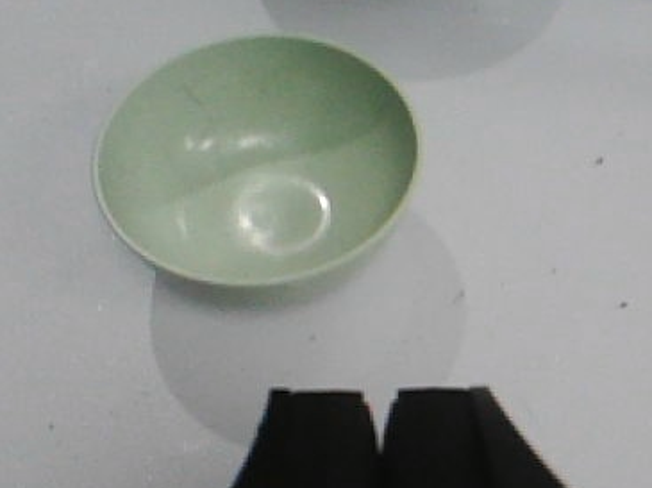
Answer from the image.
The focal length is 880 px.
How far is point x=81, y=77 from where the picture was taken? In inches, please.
The camera is 18.5 inches from point x=81, y=77.

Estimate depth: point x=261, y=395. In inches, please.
I'd estimate 14.5 inches.

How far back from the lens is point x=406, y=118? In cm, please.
About 37.9 centimeters from the camera.

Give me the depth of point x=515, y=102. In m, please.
The camera is 0.449 meters from point x=515, y=102.

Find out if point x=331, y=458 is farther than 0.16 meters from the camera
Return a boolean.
False

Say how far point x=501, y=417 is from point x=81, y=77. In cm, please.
About 40.8 centimeters, straight-line.

